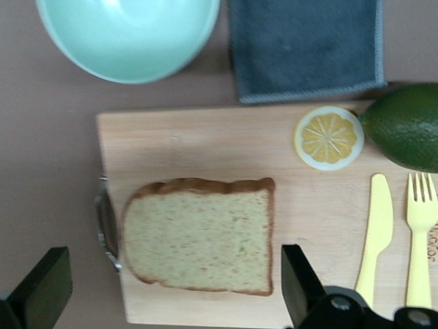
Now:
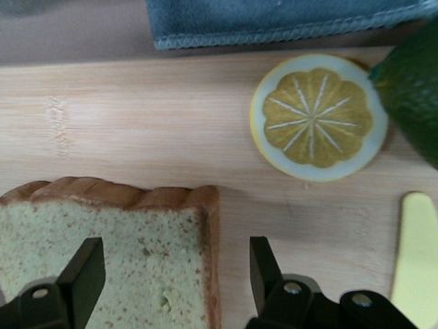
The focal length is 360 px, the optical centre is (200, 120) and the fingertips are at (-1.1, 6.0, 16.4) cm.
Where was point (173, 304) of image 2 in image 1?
[247, 249]
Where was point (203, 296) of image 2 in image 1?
[267, 241]
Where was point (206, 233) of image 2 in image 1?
[272, 203]
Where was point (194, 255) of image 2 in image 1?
[263, 217]
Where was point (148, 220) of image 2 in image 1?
[237, 199]
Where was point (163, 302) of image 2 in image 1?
[241, 249]
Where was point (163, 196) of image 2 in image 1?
[244, 185]
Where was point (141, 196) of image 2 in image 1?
[230, 186]
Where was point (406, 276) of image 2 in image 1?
[374, 220]
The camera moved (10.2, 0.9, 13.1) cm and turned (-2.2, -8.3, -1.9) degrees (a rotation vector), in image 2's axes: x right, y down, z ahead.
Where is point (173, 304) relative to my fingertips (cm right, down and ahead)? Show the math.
Match in image 1: (247, 249)
Lens distortion: small
Without the rotation = (247, 249) rotated by (2.2, 8.3, 1.9) degrees = (296, 239)
Disparity in x = 296 - 173 = 123 px
Pixels from centre = 296 - 200 = 96 px
Depth = (focal length * move right - pixels from centre * move ahead) / disparity = (360 * 10.2 - 96 * 13.1) / 123 = (3672 - 1257.6) / 123 = 2414.4 / 123 = 19.6 cm
Right of the camera = (x - centre x) * depth / focal length = (173 - 200) * 19.6 / 360 = -1.5 cm
Down from the camera = (y - centre y) * depth / focal length = (304 - 120) * 19.6 / 360 = 10.0 cm
Offset = (right, down, depth) - fingertips = (-1.5, 10.0, 19.6) - (-1.1, 6.0, 16.4) = (-0.4, 4.0, 3.2) cm
Is that point where the fingertips would close? no
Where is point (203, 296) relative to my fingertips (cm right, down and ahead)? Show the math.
Match in image 1: (267, 241)
Lens distortion: small
Without the rotation = (267, 241) rotated by (2.2, 8.3, 1.9) degrees = (318, 233)
Disparity in x = 318 - 203 = 115 px
Pixels from centre = 318 - 200 = 118 px
Depth = (focal length * move right - pixels from centre * move ahead) / disparity = (360 * 10.2 - 118 * 13.1) / 115 = (3672 - 1545.8) / 115 = 2126.2 / 115 = 18.5 cm
Right of the camera = (x - centre x) * depth / focal length = (203 - 200) * 18.5 / 360 = 0.2 cm
Down from the camera = (y - centre y) * depth / focal length = (296 - 120) * 18.5 / 360 = 9.0 cm
Offset = (right, down, depth) - fingertips = (0.2, 9.0, 18.5) - (-1.1, 6.0, 16.4) = (1.3, 3.0, 2.1) cm
Is that point where the fingertips would close? no
